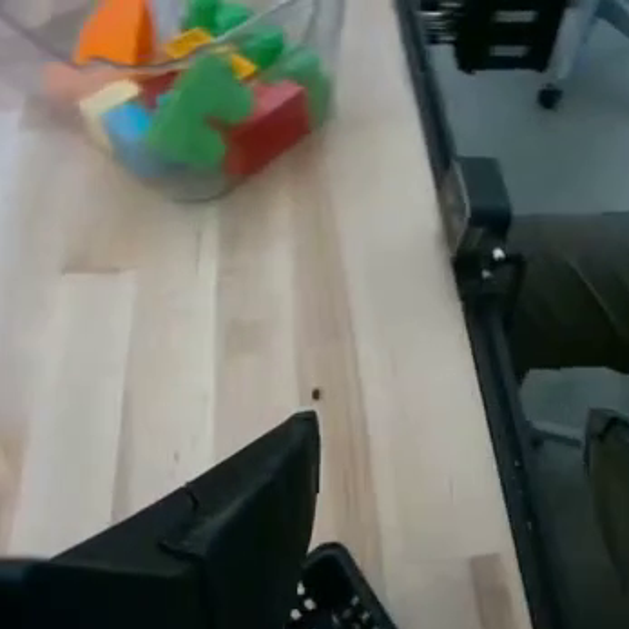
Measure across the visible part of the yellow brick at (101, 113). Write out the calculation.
Real span ≈ 3.8 cm
Endpoints: (90, 135), (118, 82)
Apparent span = √((118 − 90)² + (135 − 82)²) = 60 px
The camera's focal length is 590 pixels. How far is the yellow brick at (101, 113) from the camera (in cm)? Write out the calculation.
Distance from the camera = focal length × real span ÷ apparent span = 590 × 3.8 ÷ 60 = 37.4 cm
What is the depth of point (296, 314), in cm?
34.0
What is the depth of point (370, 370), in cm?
32.7
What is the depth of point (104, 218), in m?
0.36
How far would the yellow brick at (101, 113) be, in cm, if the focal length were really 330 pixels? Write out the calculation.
Distance from the camera = focal length × real span ÷ apparent span = 330 × 3.8 ÷ 60 = 20.9 cm
